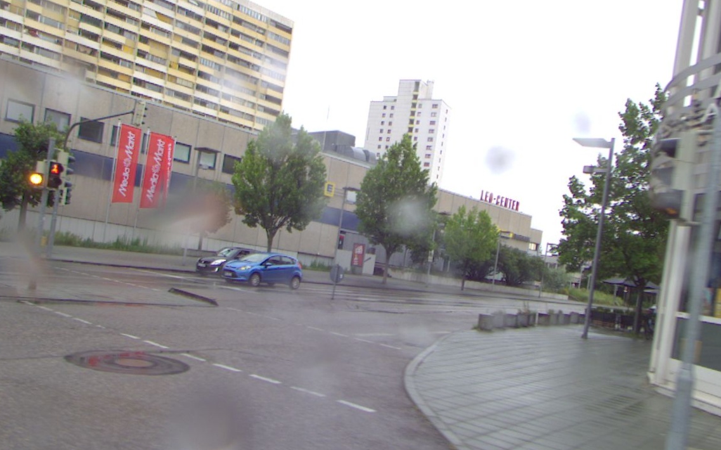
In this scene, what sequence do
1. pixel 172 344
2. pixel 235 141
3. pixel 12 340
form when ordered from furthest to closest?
pixel 235 141 → pixel 172 344 → pixel 12 340

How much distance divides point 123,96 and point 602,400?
45106mm

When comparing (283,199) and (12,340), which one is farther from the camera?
(283,199)

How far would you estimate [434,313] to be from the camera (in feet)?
81.2

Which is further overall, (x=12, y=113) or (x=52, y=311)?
(x=12, y=113)

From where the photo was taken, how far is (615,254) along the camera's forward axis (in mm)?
27111

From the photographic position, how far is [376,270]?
195 ft

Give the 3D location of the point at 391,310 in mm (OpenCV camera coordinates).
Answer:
(1123, 3059, 22924)

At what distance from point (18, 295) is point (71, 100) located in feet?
121

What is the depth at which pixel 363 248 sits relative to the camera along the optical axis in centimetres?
5454

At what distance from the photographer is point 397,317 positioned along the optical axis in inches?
797

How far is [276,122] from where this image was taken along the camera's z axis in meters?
38.5

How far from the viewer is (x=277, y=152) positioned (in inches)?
1468

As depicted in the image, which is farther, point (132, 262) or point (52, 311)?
point (132, 262)

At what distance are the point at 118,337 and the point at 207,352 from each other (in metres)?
1.43

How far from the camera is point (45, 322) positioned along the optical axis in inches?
379

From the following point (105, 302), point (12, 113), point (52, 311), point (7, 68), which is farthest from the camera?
point (12, 113)

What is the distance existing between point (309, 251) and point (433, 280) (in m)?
12.5

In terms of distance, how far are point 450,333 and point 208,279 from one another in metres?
13.0

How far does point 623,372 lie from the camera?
1250 centimetres

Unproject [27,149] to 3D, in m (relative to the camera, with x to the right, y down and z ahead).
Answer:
(-19.84, -4.27, 37.03)

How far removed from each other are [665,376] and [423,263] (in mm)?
50398

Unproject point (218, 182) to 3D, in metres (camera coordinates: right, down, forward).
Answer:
(-10.87, -3.03, 47.56)
